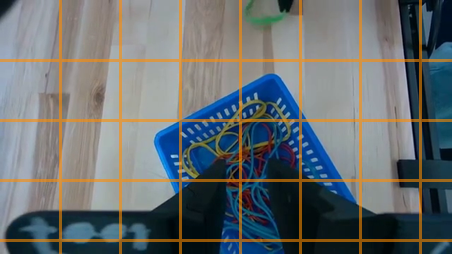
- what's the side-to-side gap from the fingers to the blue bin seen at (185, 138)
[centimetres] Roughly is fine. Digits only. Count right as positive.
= -5
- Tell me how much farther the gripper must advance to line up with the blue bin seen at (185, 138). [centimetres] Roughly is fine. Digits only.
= 9
